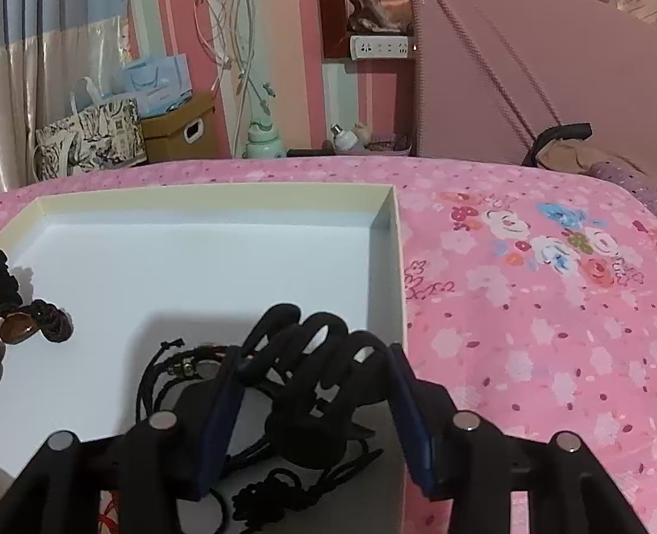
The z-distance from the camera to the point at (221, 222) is 0.255 m.
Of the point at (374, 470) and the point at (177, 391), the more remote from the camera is the point at (177, 391).
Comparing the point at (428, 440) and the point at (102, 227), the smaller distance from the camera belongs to the point at (428, 440).
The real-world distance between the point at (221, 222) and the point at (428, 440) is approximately 0.221 m.
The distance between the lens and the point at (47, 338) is 0.169 m.
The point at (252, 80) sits 0.857 m from the camera.
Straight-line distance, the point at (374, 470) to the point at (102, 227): 0.281 m.
